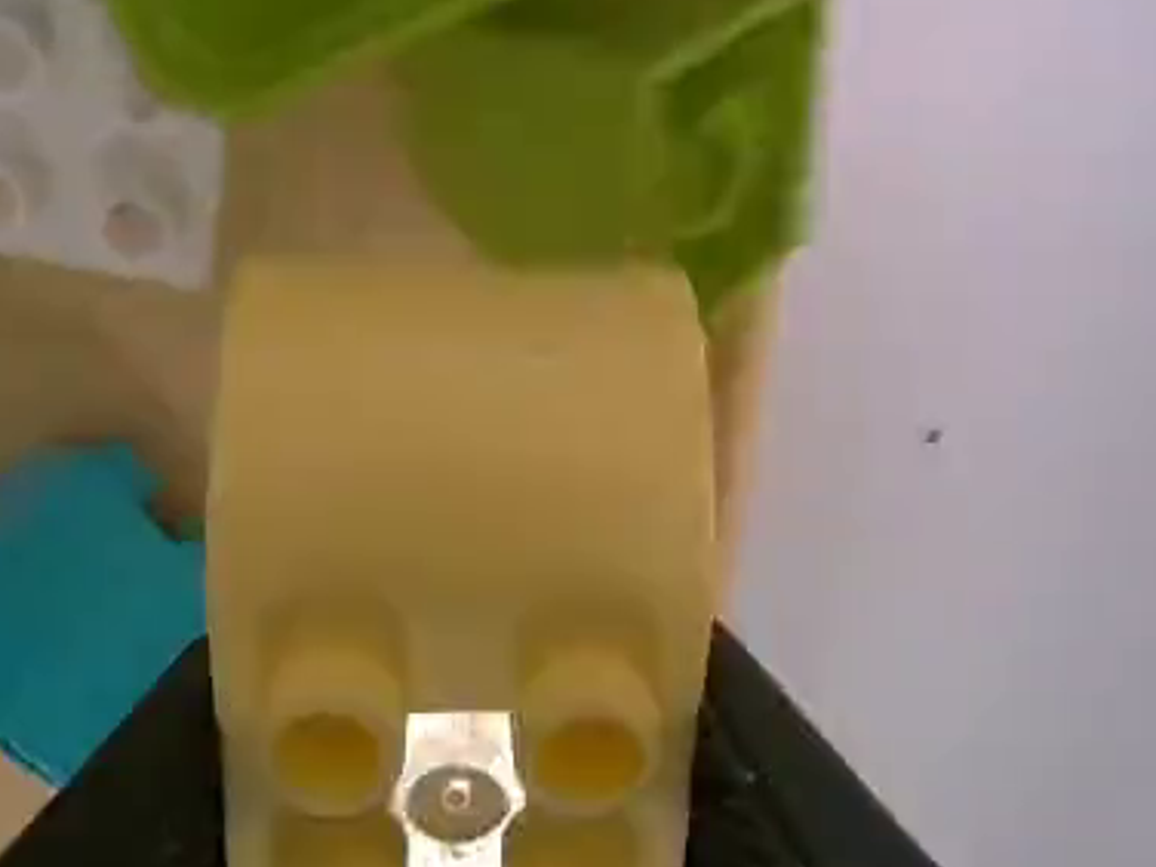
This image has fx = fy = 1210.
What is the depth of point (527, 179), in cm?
12.8
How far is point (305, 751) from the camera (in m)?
0.072
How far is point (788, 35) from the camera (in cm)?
12.8
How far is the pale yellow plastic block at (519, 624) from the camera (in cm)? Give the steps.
Real span ≈ 3.1 cm
Endpoints: (210, 624), (708, 624)
Span in pixels = 708 - 210 = 498 px
Distance = focal length × real span / span in pixels = 1210 × 3.1 / 498 = 7.5 cm
